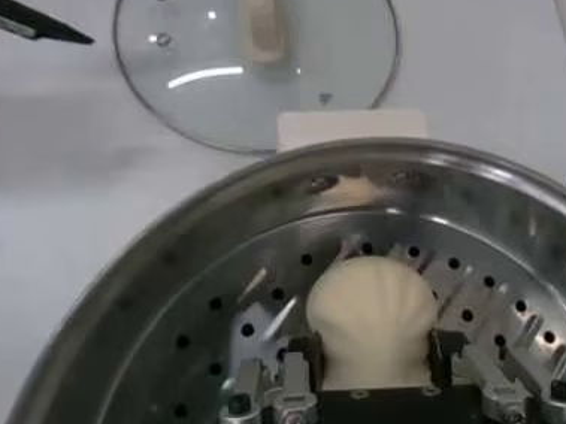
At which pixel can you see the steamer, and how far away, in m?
[139, 321], 0.234 m

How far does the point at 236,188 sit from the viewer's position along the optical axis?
0.748ft

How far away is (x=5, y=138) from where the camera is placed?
1.548 ft

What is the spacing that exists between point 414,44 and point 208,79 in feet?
0.700

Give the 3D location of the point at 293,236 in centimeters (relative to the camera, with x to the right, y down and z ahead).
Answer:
(0.6, 1.3, 26.4)

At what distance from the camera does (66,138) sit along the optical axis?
0.473 meters

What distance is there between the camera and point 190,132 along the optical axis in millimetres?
463

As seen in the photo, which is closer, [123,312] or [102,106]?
[123,312]

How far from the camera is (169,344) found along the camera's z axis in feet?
0.816

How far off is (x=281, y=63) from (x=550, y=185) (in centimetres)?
32.5

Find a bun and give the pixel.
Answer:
(371,311)

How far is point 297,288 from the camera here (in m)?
0.272

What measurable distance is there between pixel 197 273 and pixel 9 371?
0.784 ft

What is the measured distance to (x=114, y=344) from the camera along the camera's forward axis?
0.732 feet

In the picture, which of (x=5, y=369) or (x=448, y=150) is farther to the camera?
(x=5, y=369)

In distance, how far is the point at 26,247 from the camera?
0.435 meters

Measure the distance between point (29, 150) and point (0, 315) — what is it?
0.146m

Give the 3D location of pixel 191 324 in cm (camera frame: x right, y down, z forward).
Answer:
(-4.5, 5.7, 25.7)
